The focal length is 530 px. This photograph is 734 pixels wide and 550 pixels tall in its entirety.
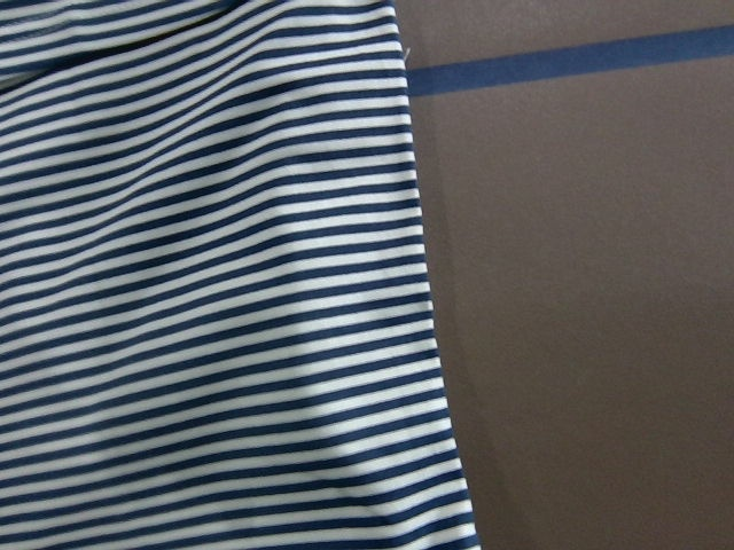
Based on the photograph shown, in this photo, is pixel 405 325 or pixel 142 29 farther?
pixel 142 29

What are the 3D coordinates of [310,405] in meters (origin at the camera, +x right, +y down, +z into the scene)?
(-0.019, 0.042, 0.169)

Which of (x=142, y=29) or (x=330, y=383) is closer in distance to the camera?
(x=330, y=383)

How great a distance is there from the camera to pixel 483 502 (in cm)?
17.3

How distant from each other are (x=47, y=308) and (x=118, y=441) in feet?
0.184

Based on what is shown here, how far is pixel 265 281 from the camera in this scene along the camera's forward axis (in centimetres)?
17.7

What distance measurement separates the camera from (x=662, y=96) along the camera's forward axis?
0.176 metres

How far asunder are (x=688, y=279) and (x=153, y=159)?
187 mm

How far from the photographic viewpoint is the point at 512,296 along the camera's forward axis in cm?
17.8

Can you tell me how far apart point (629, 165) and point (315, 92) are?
0.353 feet

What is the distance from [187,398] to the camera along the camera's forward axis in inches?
7.09

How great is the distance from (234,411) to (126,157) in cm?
10.2

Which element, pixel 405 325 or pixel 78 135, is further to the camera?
pixel 78 135

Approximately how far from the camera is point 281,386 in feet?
0.565

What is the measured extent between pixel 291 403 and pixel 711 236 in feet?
0.480

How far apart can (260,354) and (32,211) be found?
10.8 cm

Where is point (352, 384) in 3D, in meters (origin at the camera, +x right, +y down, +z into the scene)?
(-0.005, 0.036, 0.171)

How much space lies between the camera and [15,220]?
7.89 inches

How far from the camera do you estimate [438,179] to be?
0.602ft

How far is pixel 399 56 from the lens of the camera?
18.3 cm

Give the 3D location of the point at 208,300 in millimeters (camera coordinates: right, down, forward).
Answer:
(-55, 9, 183)
